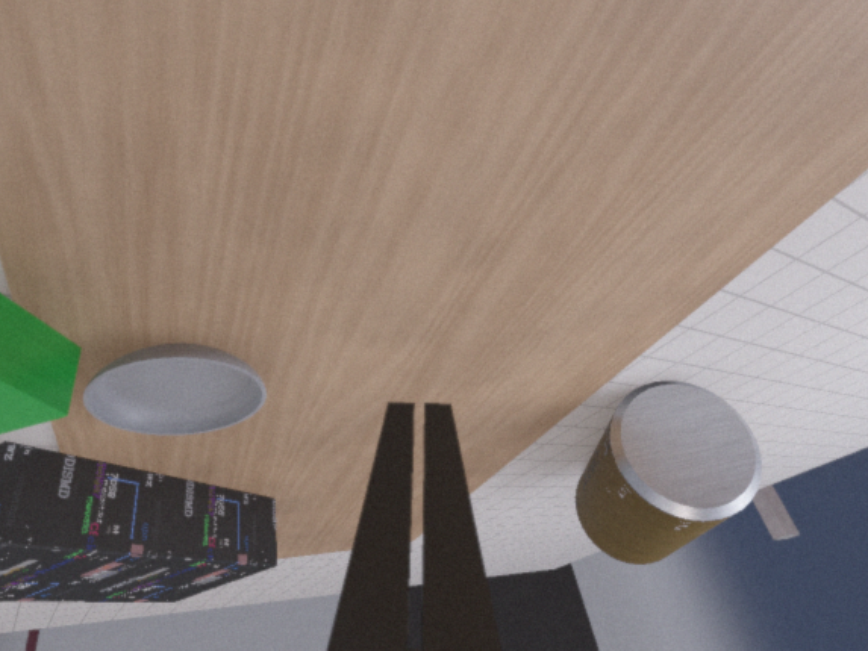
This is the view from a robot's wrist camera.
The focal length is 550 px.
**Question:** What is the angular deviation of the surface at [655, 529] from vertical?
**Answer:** about 56°

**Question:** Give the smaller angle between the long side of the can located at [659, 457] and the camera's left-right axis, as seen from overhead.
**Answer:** about 86°

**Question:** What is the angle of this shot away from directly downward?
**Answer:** about 59°

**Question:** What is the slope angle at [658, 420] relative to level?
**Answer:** about 90°

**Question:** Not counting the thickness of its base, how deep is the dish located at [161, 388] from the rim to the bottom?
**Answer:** about 0.7 centimetres

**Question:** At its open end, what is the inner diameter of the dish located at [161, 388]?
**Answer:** about 5.2 centimetres

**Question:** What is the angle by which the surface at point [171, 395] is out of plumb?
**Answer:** about 90°

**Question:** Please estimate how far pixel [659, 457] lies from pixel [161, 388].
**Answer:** about 21.0 centimetres

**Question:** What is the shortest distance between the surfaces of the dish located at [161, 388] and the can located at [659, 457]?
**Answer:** about 16.2 centimetres

